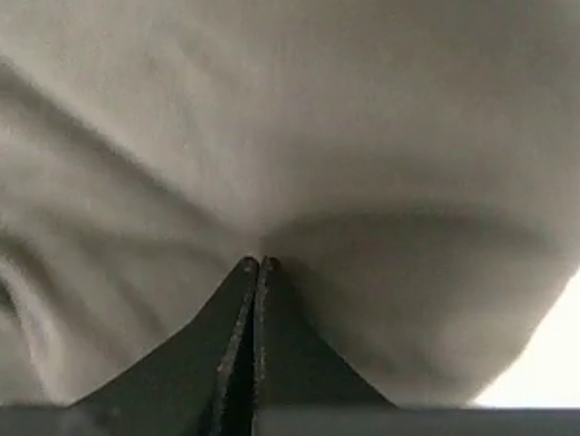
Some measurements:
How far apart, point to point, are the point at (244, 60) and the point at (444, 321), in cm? 6.6 centimetres
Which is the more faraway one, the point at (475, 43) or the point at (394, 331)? the point at (394, 331)
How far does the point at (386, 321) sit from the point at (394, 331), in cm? 0.3 centimetres
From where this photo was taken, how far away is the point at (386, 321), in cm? 15.3 centimetres
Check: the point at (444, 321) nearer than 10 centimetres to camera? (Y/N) N
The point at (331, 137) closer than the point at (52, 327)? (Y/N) Y
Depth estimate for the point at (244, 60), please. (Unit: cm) 13.5 centimetres
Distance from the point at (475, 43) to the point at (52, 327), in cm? 10.8 centimetres
